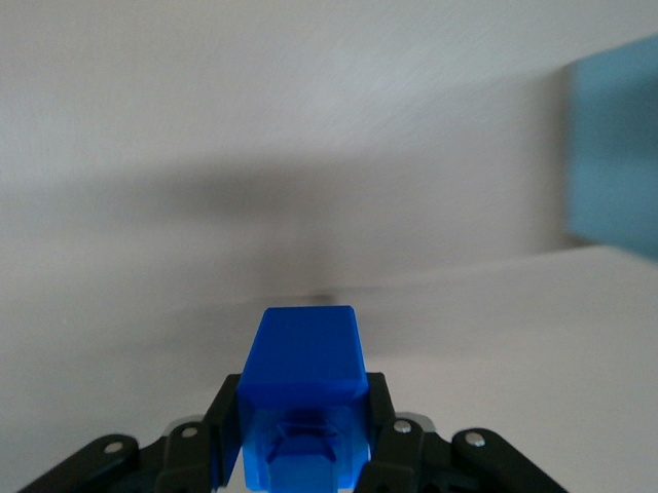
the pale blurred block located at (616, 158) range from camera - 17.1 centimetres.
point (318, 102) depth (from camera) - 20.0 centimetres.
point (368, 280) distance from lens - 22.5 centimetres.
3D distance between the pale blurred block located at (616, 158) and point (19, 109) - 28.3 centimetres.
